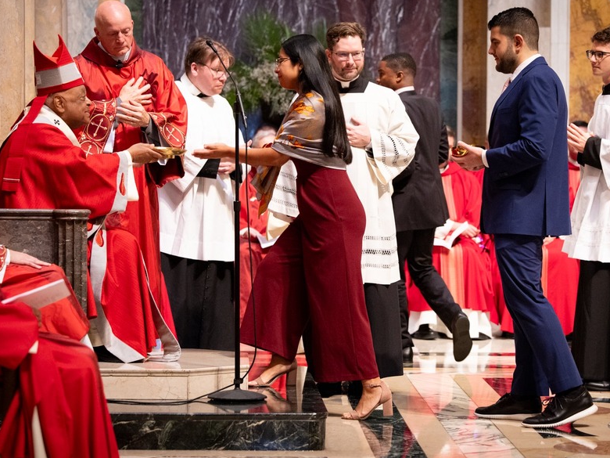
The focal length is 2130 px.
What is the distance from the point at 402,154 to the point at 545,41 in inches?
334

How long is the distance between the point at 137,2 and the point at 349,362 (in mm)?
10986

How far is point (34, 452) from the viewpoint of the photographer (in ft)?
21.4

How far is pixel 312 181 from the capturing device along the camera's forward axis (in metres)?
9.48

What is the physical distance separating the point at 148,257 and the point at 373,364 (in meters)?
1.66

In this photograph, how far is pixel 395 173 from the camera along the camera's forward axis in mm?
11098

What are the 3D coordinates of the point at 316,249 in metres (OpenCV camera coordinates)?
(0.05, 0.09, 9.46)

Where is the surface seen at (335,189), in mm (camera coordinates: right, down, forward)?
(137, -174, 9470)

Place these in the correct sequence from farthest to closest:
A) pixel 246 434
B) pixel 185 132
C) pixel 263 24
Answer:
pixel 263 24 > pixel 185 132 > pixel 246 434

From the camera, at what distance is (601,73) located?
12.1 metres

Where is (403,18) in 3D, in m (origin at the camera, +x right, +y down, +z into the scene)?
(0.94, -2.02, 20.44)

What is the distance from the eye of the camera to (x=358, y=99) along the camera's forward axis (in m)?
11.3

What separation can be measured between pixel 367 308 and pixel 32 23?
18.6 ft

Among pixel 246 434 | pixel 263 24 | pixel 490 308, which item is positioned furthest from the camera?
pixel 263 24

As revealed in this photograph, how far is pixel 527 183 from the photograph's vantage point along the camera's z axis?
977 cm

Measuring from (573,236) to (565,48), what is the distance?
297 inches

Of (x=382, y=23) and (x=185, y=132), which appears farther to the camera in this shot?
(x=382, y=23)

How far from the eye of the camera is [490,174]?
9.89 metres

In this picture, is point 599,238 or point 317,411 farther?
point 599,238

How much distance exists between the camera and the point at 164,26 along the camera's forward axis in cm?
2010

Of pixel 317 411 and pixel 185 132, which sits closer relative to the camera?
pixel 317 411

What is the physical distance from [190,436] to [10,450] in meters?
2.08

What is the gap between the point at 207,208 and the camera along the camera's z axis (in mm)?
12010
